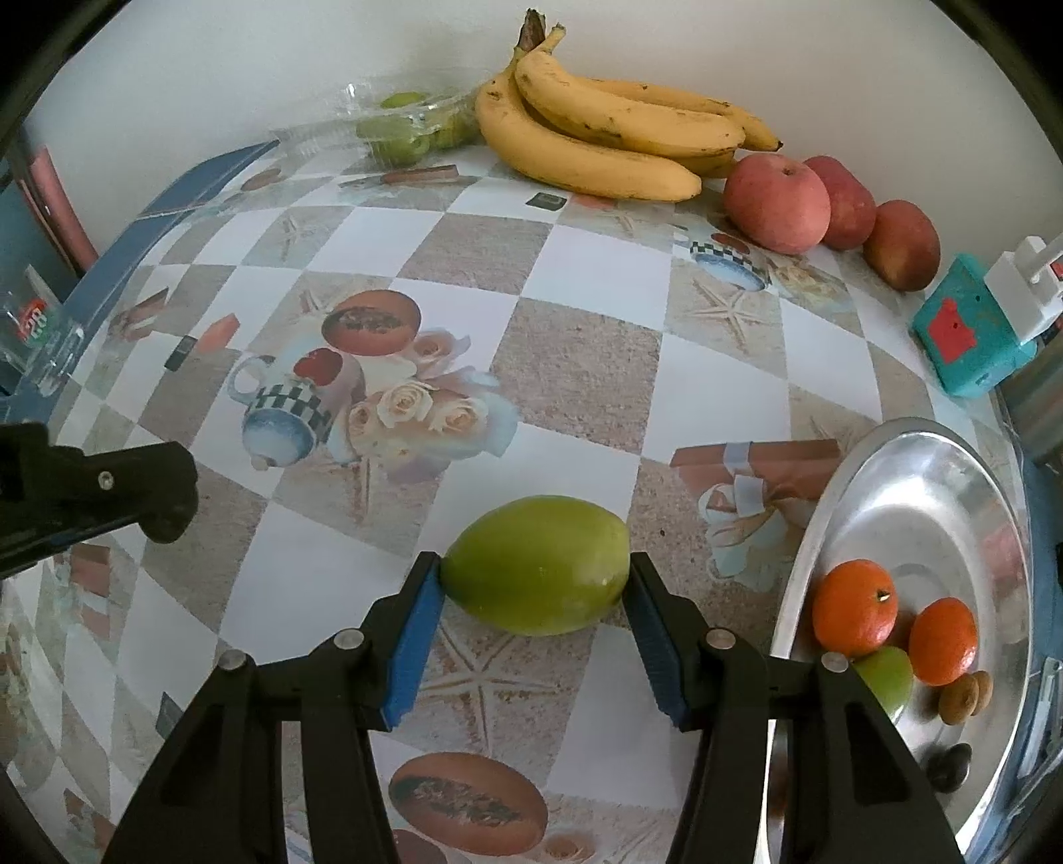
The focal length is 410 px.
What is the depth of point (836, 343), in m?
0.171
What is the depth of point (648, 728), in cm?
10.6
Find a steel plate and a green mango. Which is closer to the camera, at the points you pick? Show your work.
Steel plate: pixel (876, 496), depth ≈ 12.9 cm
Green mango: pixel (540, 565), depth ≈ 9.4 cm
Comparison: 9.4 < 12.9
Closer to the camera: green mango
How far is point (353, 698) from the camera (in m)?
0.060
